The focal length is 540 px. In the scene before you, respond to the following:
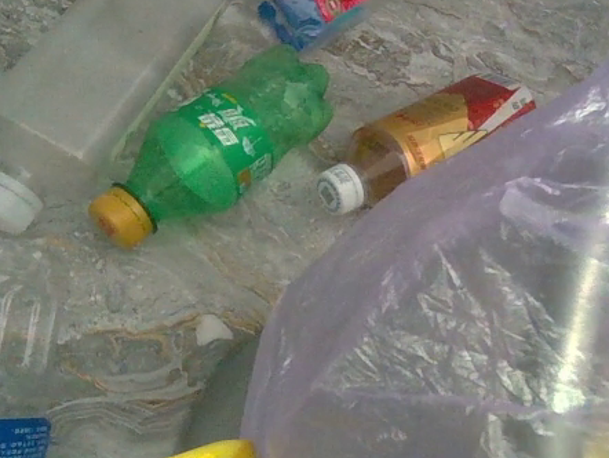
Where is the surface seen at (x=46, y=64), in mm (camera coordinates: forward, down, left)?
(278, -78, 123)

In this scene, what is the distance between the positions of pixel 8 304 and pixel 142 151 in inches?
4.05

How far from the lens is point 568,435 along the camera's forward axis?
0.164 feet

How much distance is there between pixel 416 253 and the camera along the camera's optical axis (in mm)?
68

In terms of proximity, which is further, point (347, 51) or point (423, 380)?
point (347, 51)

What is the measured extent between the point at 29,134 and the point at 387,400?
255mm

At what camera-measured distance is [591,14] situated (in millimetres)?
612

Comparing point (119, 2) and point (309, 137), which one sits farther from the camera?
point (309, 137)

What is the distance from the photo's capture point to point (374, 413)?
0.195 feet

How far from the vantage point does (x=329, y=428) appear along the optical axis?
0.062 metres

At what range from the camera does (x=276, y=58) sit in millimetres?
340

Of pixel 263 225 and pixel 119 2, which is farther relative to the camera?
pixel 263 225

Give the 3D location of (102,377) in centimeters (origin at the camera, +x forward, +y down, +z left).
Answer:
(29.6, 7.9, 10.7)

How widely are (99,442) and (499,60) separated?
1.517ft

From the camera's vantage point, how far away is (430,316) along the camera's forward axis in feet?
0.204

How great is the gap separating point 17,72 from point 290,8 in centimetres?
16.9

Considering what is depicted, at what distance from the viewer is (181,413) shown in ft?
1.007

